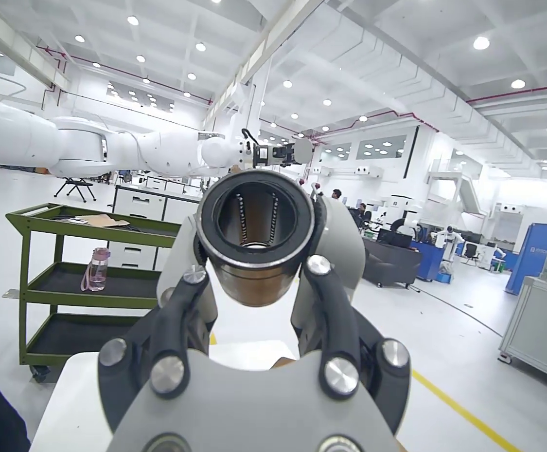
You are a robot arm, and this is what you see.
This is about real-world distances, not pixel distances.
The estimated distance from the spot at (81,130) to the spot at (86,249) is 2.43 m.
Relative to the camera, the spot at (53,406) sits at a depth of 0.41 m.
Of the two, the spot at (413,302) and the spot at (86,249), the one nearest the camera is the spot at (86,249).
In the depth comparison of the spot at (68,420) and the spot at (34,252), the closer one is the spot at (68,420).
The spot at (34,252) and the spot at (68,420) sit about 2.45 m from each other.
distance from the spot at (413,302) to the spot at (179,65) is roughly 6.82 m
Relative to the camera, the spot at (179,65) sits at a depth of 5.39 m.
